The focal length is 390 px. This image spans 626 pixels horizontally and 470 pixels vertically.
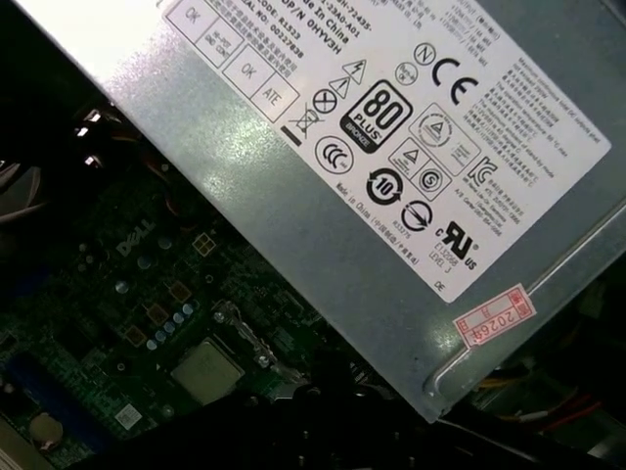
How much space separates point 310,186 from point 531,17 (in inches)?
2.00

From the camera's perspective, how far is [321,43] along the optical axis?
72 mm

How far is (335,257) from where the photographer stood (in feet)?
0.25

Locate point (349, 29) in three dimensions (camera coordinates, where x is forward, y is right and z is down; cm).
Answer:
(7.1, 0.7, -3.9)

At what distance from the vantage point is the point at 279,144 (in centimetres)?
7.4

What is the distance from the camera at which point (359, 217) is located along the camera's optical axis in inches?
2.94

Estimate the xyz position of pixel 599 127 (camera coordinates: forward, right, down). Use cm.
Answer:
(7.2, 5.4, -2.1)

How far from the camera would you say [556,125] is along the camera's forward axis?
0.07 meters

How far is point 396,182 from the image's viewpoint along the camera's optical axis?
0.242ft

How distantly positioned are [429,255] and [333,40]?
44mm

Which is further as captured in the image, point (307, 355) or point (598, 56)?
point (307, 355)

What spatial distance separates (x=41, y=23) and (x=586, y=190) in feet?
0.36

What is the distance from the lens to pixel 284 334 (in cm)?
22.4

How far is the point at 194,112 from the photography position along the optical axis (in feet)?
0.24

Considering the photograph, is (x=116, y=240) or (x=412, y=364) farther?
(x=116, y=240)

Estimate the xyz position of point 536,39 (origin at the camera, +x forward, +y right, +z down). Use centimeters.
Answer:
(7.0, 4.1, -3.7)

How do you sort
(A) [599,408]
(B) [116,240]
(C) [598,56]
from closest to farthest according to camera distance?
(C) [598,56]
(A) [599,408]
(B) [116,240]

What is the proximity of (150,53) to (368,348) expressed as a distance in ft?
0.23

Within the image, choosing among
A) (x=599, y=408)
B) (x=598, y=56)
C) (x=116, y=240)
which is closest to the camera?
(x=598, y=56)

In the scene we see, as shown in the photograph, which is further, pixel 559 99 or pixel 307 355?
pixel 307 355

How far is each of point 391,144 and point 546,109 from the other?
2.9 centimetres

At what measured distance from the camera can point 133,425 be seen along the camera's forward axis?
231 mm
